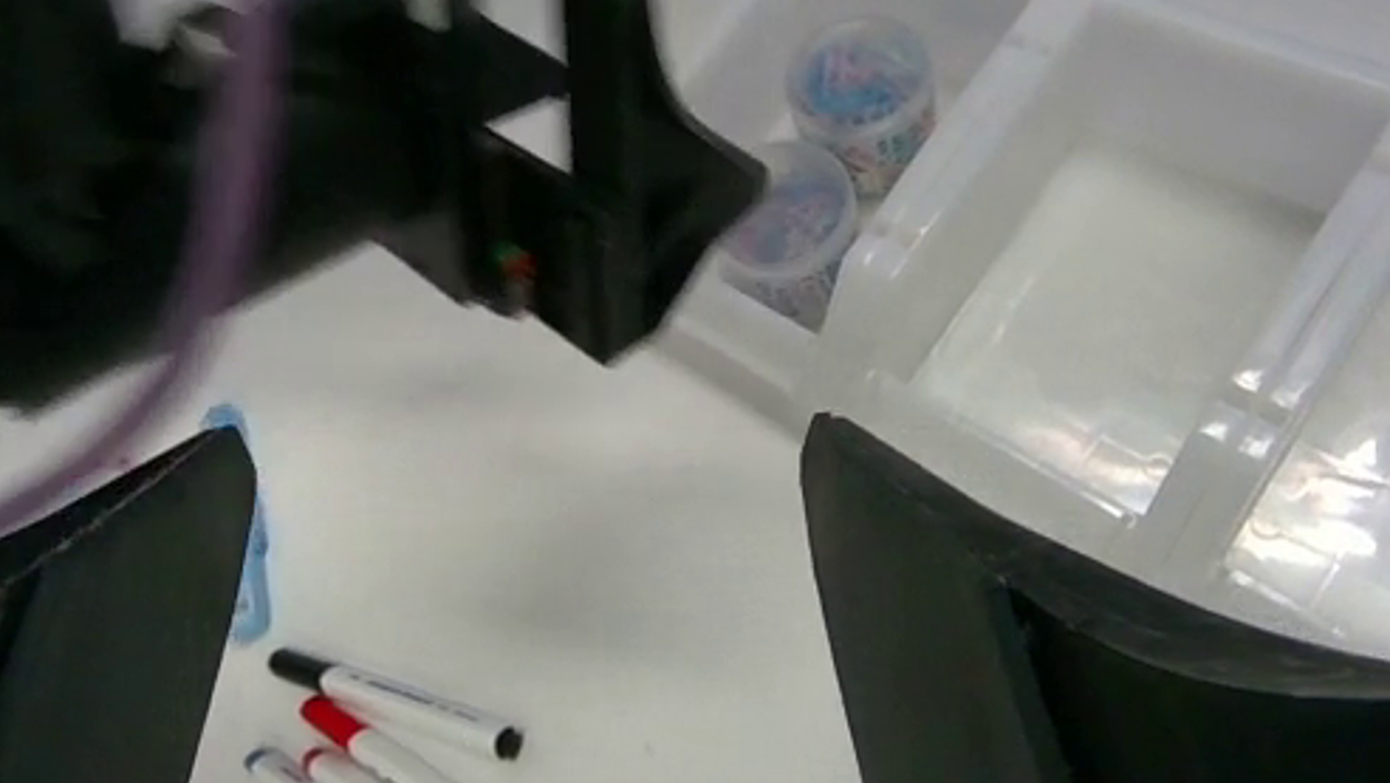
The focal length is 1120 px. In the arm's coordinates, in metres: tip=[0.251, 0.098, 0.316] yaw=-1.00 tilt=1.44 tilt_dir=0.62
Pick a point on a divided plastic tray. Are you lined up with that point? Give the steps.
Divided plastic tray: pixel (1154, 301)
Where the gripper would land if lowered vertically: (867, 772)
Error right in the image: about 0.129 m
Error up in the image: about 0.155 m
Image right, in the arm's axes = (cos(yaw), sin(yaw)) = (cos(-1.00), sin(-1.00)) = (0.540, -0.841)
Image up, in the arm's axes = (-sin(yaw), cos(yaw)) = (0.841, 0.540)
Move = error right * image right + error up * image up = 0.129 * (0.540, -0.841) + 0.155 * (0.841, 0.540) = (0.200, -0.025) m
Goal = tip + move = (0.251, 0.098) + (0.200, -0.025) = (0.451, 0.073) m
Length of the move = sqrt(0.200^2 + (-0.025)^2) = 0.202 m
Lined up (within 0.02 m)? 0.202 >= 0.02, so no
